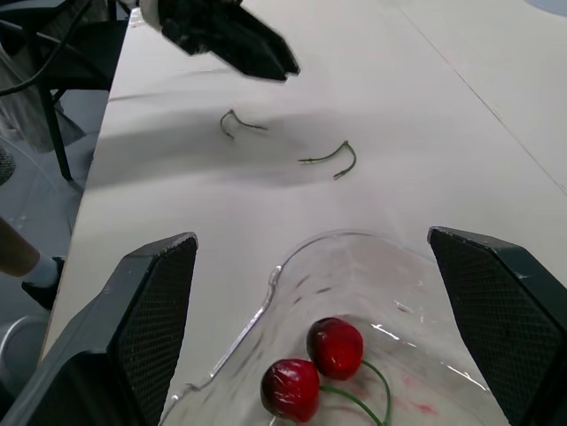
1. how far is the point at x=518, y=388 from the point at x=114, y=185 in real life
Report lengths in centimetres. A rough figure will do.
32 centimetres
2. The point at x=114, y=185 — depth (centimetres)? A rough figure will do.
32 centimetres
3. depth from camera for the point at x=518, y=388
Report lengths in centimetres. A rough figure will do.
7 centimetres
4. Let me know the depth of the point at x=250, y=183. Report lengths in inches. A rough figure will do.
12 inches
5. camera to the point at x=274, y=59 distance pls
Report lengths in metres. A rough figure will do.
0.27 metres
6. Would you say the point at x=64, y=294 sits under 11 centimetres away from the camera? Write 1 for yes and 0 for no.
0
